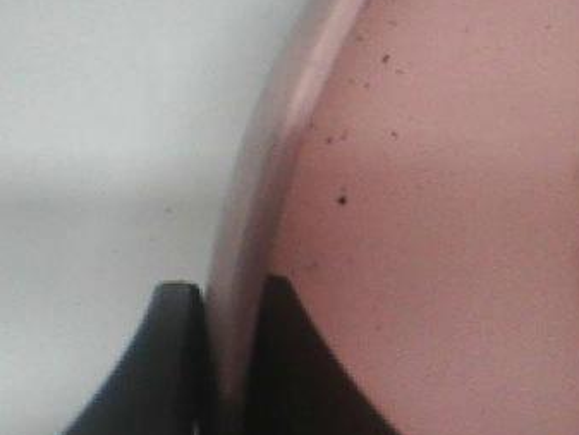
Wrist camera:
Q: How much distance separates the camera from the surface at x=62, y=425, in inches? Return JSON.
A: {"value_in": 7.2}
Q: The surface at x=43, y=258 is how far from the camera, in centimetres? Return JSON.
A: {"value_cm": 17.5}
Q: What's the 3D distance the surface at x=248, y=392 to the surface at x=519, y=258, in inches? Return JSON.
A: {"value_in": 2.9}
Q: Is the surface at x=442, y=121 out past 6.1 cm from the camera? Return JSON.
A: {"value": true}
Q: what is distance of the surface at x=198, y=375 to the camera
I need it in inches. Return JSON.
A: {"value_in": 3.9}
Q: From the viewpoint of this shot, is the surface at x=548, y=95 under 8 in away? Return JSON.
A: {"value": true}
